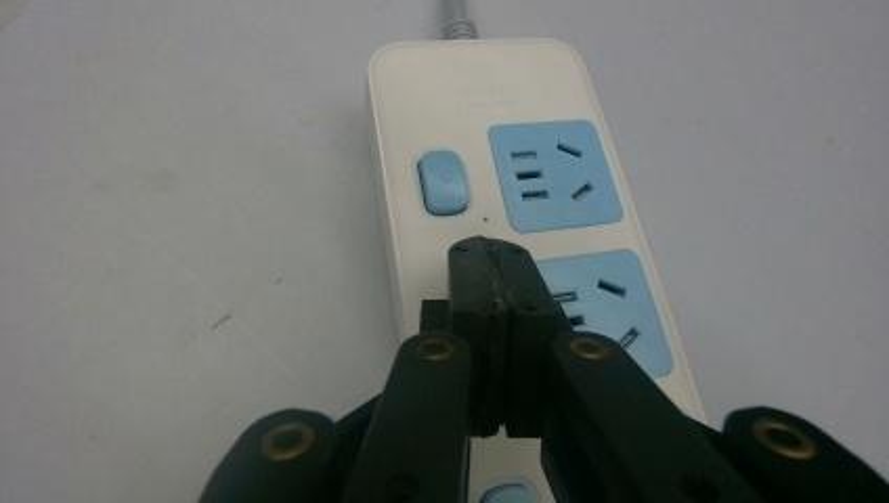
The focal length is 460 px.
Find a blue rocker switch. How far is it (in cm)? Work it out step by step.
Pixel: (441, 183)
Edges: (422, 186), (466, 179)
Size in the image = sqrt((466 - 422)^2 + (186 - 179)^2) = 45 px
Real size: about 1.2 cm
Distance from the camera = focal length * real size / size in the image = 460 * 1.2 / 45 = 12.3 cm
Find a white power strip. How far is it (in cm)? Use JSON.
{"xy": [493, 147], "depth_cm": 13.0}
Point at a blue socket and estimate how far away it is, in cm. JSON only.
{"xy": [556, 175], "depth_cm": 13.0}
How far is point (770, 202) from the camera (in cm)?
17.7
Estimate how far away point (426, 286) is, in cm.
11.3
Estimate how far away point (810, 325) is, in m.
0.160
